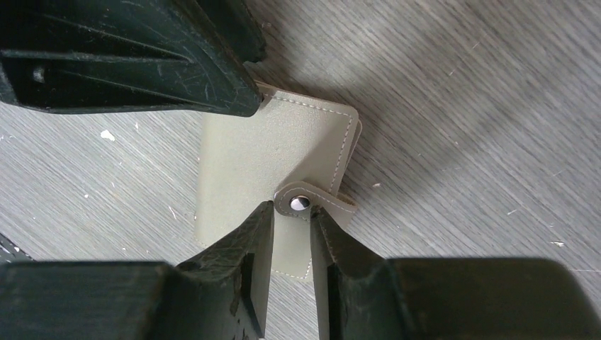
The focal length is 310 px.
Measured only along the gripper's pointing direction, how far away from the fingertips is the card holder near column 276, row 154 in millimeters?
Counting only the direction the gripper points, the card holder near column 276, row 154 is ahead of the jaw tips by 19mm.
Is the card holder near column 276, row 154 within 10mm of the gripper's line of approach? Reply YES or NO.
NO
